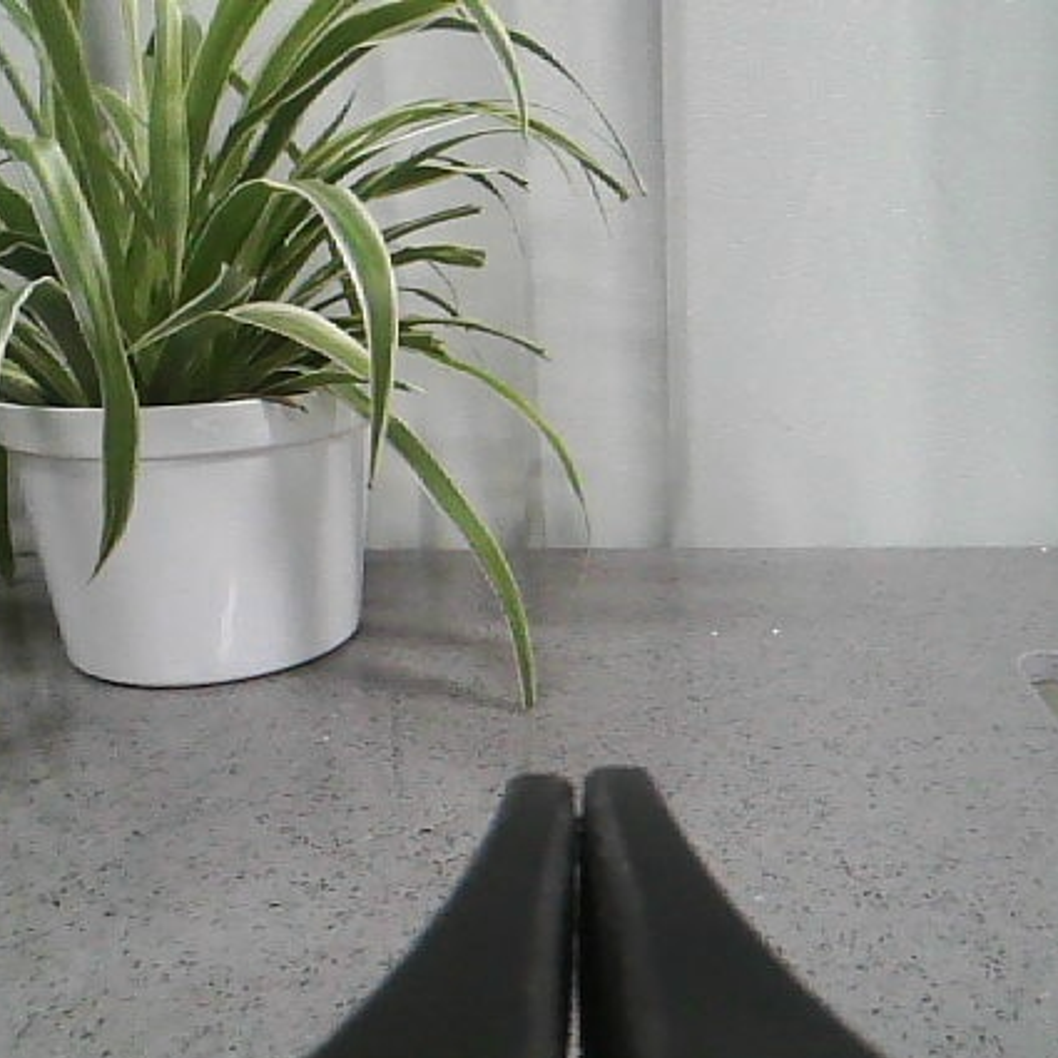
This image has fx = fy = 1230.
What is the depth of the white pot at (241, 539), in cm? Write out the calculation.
Physical size: about 14.7 cm
Edge pixels: (36, 545), (364, 537)
Size in the image = sqrt((364 - 36)^2 + (545 - 537)^2) = 328 px
Depth = focal length * physical size / size in the image = 1230 * 14.7 / 328 = 55.1 cm
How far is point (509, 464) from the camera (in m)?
0.763
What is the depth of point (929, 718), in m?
0.506
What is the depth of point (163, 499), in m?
0.526
